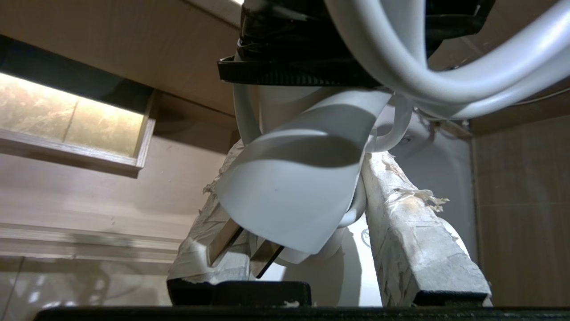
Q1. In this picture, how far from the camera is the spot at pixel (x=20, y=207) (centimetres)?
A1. 62.4cm

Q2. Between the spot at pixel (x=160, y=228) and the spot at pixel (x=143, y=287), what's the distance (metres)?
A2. 0.319m

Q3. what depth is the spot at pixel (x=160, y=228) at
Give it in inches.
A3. 30.8in

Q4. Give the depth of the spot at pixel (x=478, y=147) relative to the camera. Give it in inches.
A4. 47.9in

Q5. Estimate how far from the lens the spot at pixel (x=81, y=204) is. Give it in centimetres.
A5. 68.9cm

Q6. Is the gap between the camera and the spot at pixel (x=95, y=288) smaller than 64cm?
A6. no

